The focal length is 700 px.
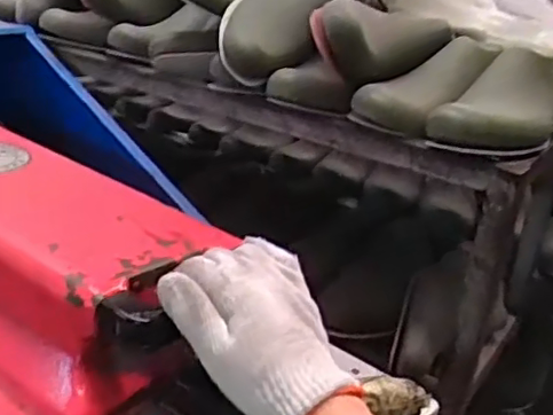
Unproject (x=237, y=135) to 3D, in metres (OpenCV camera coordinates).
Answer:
(-0.069, -0.126, 1.234)

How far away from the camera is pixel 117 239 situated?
54.9 centimetres

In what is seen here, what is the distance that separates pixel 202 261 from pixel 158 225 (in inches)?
4.14

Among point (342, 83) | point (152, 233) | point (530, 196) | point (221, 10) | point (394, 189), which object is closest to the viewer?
point (152, 233)

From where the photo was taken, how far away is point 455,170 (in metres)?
0.675

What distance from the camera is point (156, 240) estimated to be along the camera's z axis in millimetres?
559

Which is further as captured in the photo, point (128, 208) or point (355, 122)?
point (355, 122)

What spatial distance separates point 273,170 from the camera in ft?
3.775

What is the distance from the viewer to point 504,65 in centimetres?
74.6

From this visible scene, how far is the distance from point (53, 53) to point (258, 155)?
39.2 cm

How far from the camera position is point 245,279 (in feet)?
1.575

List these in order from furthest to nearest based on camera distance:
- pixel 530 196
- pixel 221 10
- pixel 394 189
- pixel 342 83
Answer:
pixel 394 189 > pixel 530 196 > pixel 221 10 > pixel 342 83

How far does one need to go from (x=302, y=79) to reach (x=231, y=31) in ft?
0.314

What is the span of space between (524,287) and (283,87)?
460mm

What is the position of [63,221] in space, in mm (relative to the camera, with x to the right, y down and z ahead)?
(-172, 12, 564)

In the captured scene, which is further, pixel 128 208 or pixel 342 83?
pixel 342 83

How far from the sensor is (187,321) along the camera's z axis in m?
0.458

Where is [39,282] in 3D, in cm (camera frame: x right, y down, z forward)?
(-17.0, 5.4, 50.1)

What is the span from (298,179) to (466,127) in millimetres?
530

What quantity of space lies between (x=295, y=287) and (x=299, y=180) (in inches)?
25.21

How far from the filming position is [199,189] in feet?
3.565

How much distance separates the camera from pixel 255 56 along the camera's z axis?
722mm
